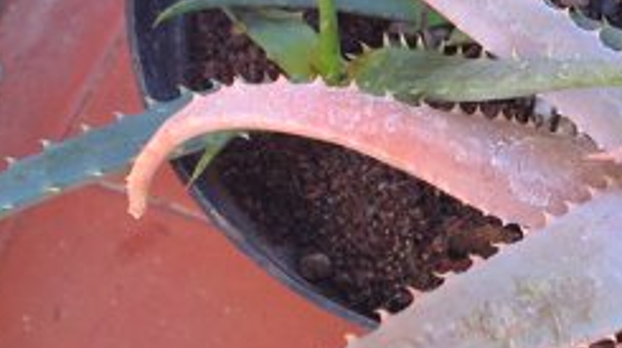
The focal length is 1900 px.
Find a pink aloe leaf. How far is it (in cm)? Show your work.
Position in the image: (402, 143)
Opposite edges: (163, 123), (620, 179)
Size in the image = sqrt((620 - 163)^2 + (179 - 123)^2) = 460 px
Physical size ≈ 11.7 cm
Distance = focal length * physical size / size in the image = 1900 * 11.7 / 460 = 48.3 cm
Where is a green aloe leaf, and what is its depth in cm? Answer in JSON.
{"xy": [509, 77], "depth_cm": 47.2}
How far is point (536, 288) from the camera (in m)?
0.461
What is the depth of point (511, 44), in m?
0.496
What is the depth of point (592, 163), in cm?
49.7
